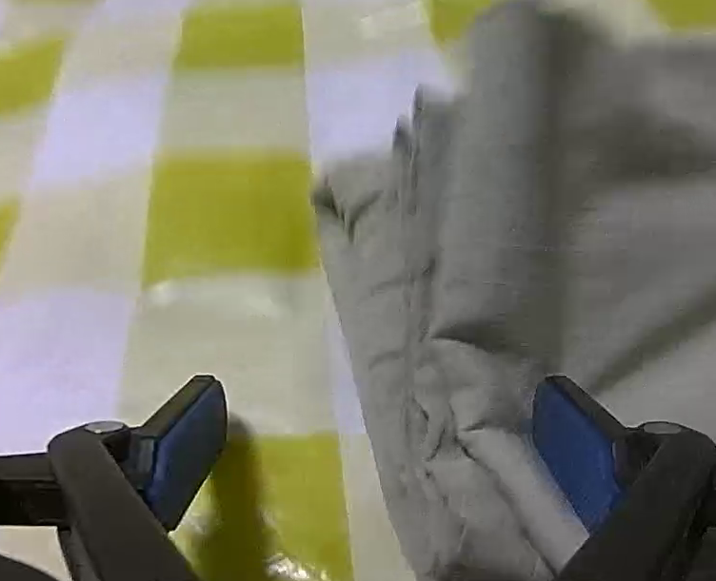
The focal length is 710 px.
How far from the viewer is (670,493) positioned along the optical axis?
0.081 m

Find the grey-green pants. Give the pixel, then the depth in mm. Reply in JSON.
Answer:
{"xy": [636, 214], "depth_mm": 162}

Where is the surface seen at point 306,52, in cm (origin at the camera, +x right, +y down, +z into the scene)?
(-2.2, -9.8, 28.1)

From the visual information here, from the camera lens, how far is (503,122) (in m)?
0.164

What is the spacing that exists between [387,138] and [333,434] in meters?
0.118

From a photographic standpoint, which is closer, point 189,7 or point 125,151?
point 125,151

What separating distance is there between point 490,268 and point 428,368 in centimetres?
2.6

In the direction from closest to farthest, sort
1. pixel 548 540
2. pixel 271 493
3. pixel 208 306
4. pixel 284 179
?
pixel 548 540, pixel 271 493, pixel 208 306, pixel 284 179

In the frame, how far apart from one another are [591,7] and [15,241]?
262mm

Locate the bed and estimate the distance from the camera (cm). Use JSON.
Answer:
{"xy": [227, 43], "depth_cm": 28.8}

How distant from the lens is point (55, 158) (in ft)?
0.811

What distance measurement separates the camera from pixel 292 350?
18.1 cm

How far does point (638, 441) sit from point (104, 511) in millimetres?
76

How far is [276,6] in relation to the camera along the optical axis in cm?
31.1

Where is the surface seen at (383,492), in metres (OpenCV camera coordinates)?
(0.005, 0.043, 0.147)

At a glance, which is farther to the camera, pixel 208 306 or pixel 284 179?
pixel 284 179

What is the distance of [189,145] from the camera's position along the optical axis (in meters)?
0.243

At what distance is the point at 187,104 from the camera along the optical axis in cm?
26.0

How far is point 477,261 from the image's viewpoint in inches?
5.84
